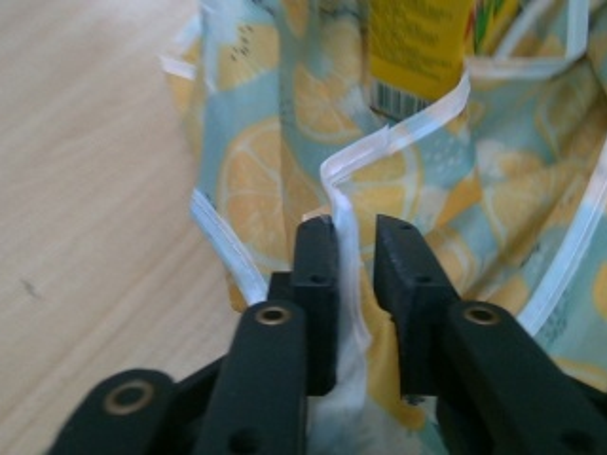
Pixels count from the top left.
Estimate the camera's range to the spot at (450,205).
161 mm
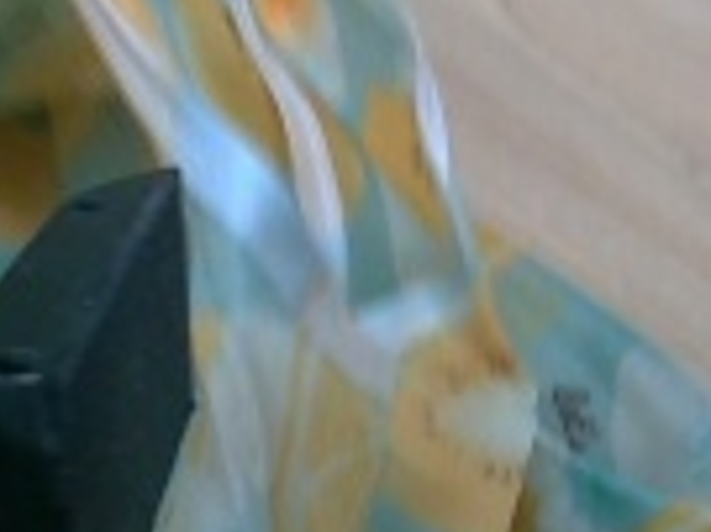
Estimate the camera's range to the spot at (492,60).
242 mm
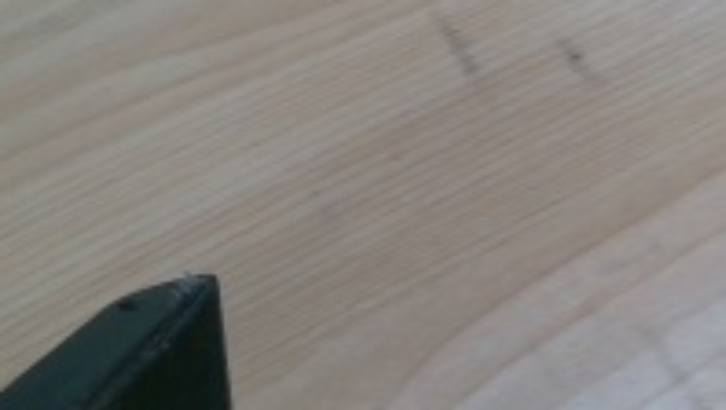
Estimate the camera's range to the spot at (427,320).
152 mm
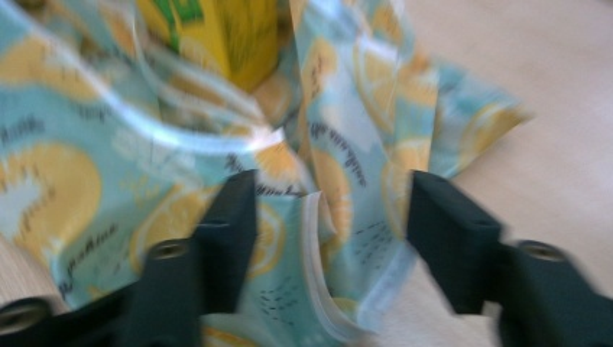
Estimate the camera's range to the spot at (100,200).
111 mm
